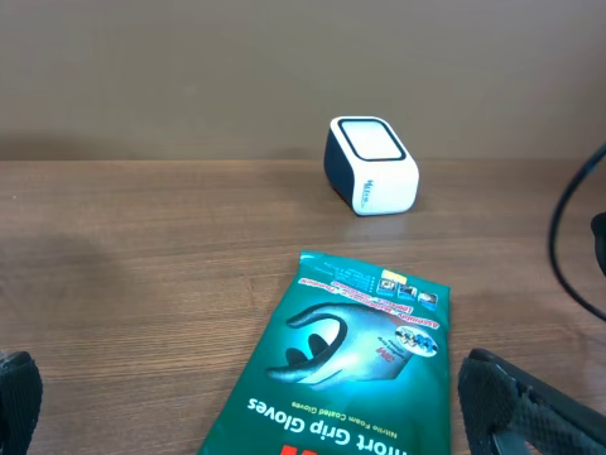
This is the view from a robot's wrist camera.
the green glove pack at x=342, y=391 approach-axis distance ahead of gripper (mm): 117
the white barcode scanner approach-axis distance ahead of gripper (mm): 392
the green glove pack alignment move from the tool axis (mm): 57 right; 134 down
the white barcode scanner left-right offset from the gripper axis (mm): 136 right
